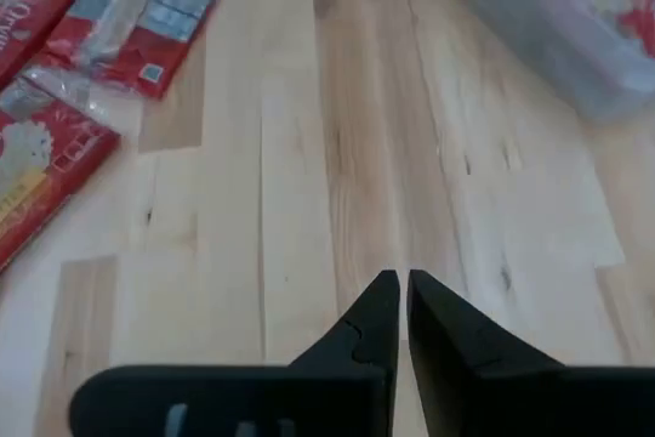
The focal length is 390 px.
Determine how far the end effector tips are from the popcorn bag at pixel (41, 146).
The fingertips are 11.3 inches from the popcorn bag at pixel (41, 146).
